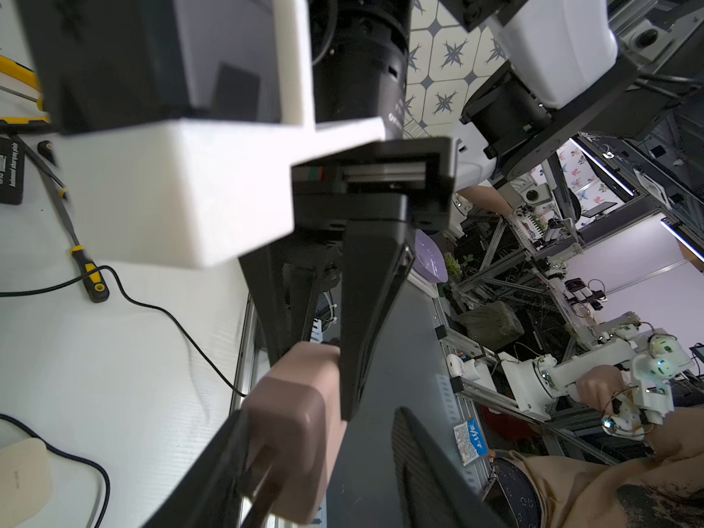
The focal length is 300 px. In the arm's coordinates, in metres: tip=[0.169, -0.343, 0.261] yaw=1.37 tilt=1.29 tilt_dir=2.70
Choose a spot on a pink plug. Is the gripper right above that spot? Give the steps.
Pink plug: at (292, 425)
Where the gripper would land: (322, 425)
Offset right in the image ≈ -0.012 m
Offset up in the image ≈ -0.002 m
Image right, in the arm's axes = (cos(yaw), sin(yaw)) = (cos(1.37), sin(1.37)) = (0.199, 0.980)
Image up, in the arm's axes = (-sin(yaw), cos(yaw)) = (-0.980, 0.199)
Move = offset right × image right + offset up × image up = -0.012 × (0.199, 0.980) + (-0.002) × (-0.980, 0.199) = (0.000, -0.012) m
Target = tip + move = (0.169, -0.343) + (0.000, -0.012) = (0.169, -0.355) m
Distance to move = √(0.000² + (-0.012)²) = 0.012 m
Lined up (within 0.02 m)? 0.012 < 0.02, so yes
